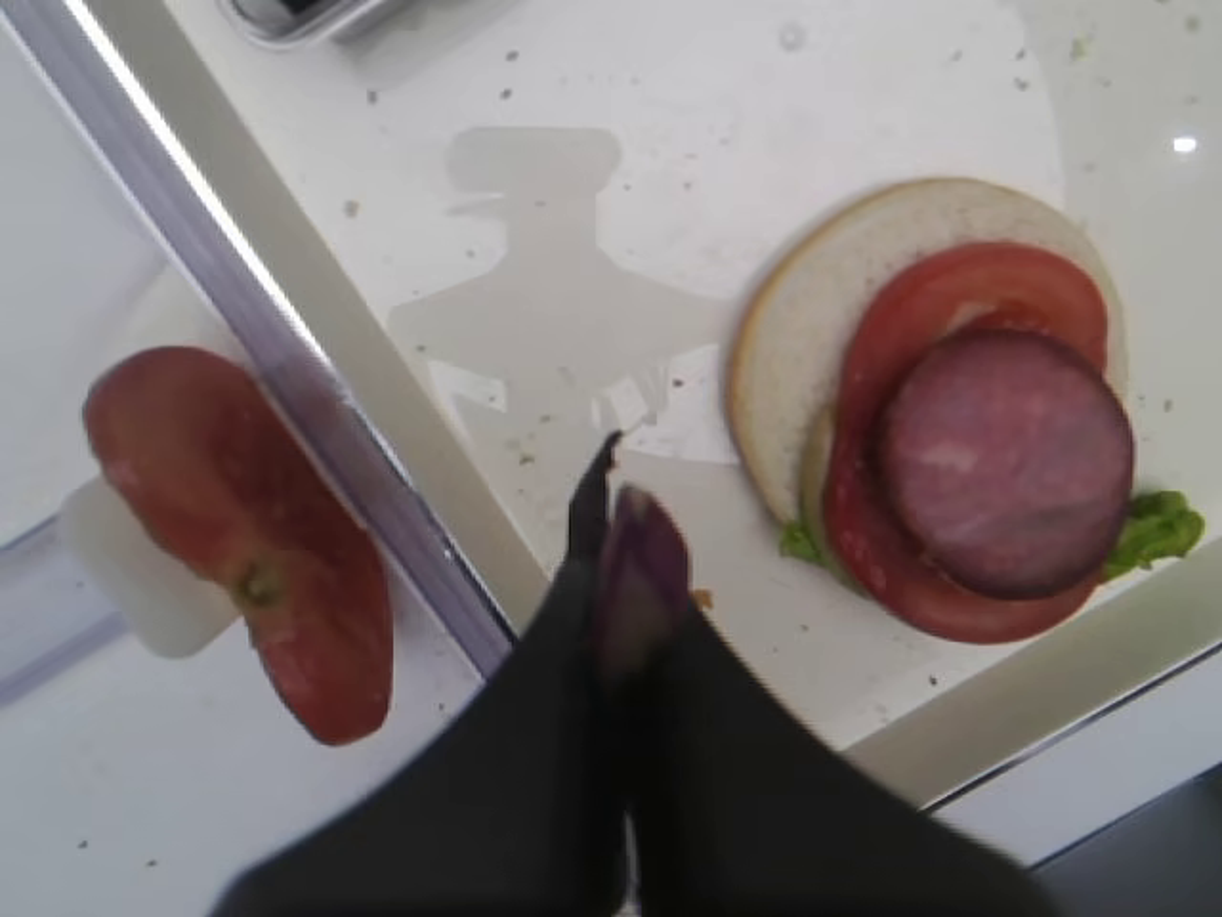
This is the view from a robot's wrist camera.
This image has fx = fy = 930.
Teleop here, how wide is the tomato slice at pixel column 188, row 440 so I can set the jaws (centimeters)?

3.2 centimetres.

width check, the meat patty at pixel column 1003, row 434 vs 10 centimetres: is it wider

No.

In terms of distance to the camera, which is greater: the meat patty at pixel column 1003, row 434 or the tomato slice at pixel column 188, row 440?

The meat patty.

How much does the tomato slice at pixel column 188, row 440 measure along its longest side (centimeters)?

9.0 centimetres.

